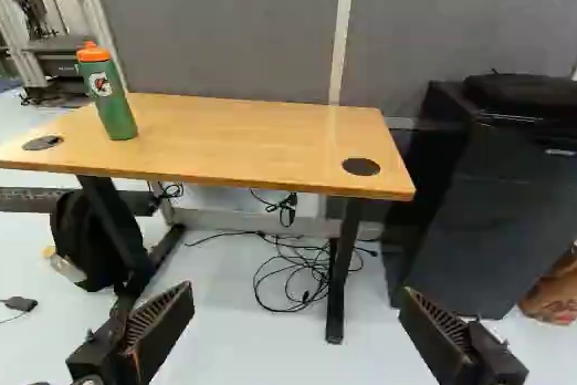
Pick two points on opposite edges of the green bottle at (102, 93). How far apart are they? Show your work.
True size ≈ 8.2 cm
Opposite edges: (91, 98), (122, 85)
Size in pixels = √((122 − 91)² + (98 − 85)²) = 34 px
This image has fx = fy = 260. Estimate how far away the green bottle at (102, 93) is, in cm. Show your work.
Depth = focal length × true size / size in pixels = 260 × 8.2 / 34 = 62.7 cm
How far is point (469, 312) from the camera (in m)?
1.106
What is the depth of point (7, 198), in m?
1.717
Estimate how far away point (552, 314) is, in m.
1.087
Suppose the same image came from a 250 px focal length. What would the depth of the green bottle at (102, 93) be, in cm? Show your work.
Depth = focal length × true size / size in pixels = 250 × 8.2 / 34 = 60.3 cm
